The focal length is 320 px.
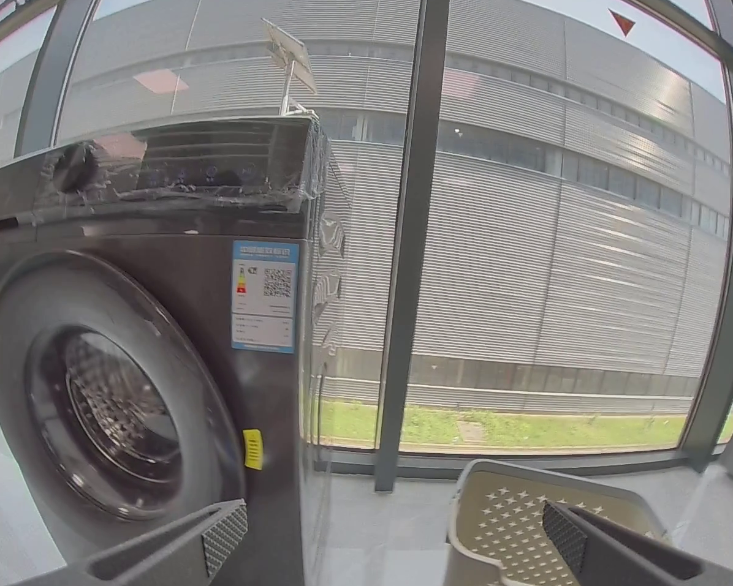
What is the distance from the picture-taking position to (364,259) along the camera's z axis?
37.22 inches

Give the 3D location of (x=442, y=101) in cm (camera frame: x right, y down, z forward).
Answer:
(20.0, -53.3, 81.3)

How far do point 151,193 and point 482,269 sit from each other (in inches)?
32.43

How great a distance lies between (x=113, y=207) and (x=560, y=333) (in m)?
1.119

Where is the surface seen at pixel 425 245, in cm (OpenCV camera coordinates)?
(16.4, -13.4, 89.0)

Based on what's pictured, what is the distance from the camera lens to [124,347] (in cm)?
32.0

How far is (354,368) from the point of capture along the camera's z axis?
3.163 feet

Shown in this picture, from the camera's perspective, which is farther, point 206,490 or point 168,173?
point 206,490

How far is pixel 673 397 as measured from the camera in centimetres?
94.2

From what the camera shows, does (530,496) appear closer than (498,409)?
Yes

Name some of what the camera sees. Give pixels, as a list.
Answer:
- basket [532,585]

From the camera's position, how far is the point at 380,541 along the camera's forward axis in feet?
2.169

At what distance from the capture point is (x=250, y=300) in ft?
1.009

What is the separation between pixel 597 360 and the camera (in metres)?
0.930

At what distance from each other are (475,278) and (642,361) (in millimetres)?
765

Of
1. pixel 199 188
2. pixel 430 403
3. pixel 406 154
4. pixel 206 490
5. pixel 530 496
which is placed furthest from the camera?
pixel 430 403

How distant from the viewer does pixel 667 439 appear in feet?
3.201

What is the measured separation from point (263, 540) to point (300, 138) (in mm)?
485
